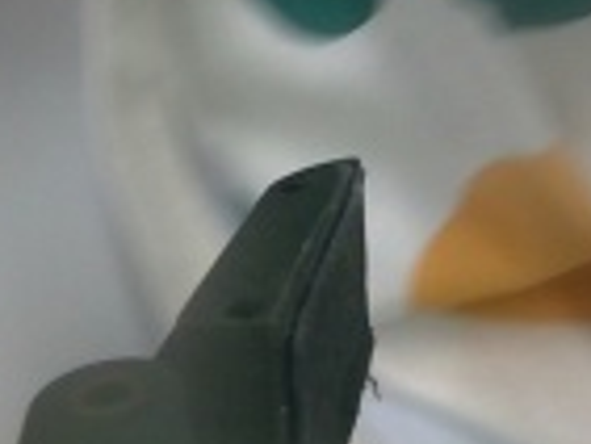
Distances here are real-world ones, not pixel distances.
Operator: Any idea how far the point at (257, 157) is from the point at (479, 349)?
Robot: 6.5 cm.
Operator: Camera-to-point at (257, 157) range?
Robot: 20.9 cm.
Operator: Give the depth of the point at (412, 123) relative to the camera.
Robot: 17.9 cm.
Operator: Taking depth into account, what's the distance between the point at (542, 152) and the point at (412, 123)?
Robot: 2.8 cm.
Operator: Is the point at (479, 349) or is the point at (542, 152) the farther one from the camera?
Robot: The point at (479, 349).
